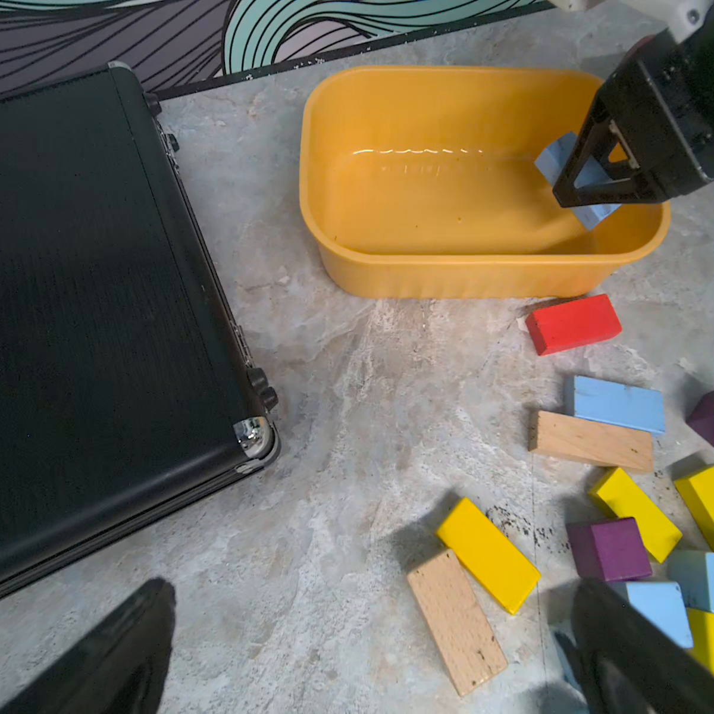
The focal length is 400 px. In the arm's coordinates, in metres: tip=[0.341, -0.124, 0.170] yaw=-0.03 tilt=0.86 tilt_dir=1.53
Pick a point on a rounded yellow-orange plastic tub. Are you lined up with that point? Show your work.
Rounded yellow-orange plastic tub: pixel (457, 272)
Spot straight below the gripper: (368, 558)
Gap right in the image ≈ 0.057 m
Gap up in the image ≈ 0.162 m
Image right, in the arm's axes = (cos(yaw), sin(yaw)) = (cos(-0.03), sin(-0.03)) = (1.000, -0.030)
Image up, in the arm's axes = (-sin(yaw), cos(yaw)) = (0.030, 1.000)
Move = gap right × image right + gap up × image up = 0.057 × (1.000, -0.030) + 0.162 × (0.030, 1.000) = (0.062, 0.160) m
Target = tip + move = (0.341, -0.124) + (0.062, 0.160) = (0.403, 0.036) m
Length of the move = √(0.062² + 0.160²) = 0.172 m
Lined up (within 0.02 m)? 0.172 ≥ 0.02, so no
